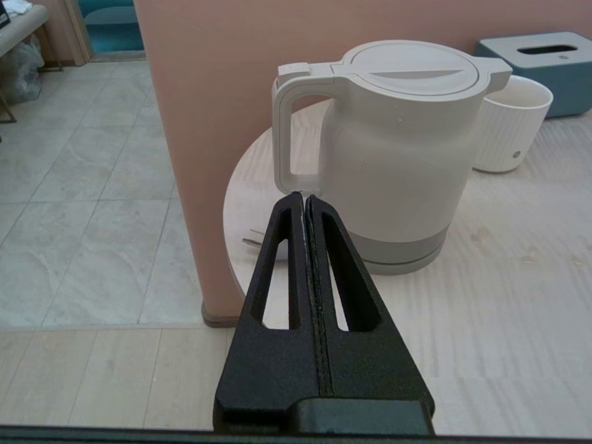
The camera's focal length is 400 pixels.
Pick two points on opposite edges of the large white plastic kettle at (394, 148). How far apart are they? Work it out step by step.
Actual size ≈ 17.1 cm
Edges: (273, 100), (467, 177)
Size in the image = sqrt((467 - 273)^2 + (177 - 100)^2) = 209 px
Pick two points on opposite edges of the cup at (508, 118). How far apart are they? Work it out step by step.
Actual size ≈ 12.5 cm
Edges: (484, 171), (528, 79)
Size in the image = sqrt((528 - 484)^2 + (171 - 79)^2) = 102 px
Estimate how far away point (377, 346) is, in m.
0.081
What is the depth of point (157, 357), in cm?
113.1
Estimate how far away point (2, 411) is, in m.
1.046
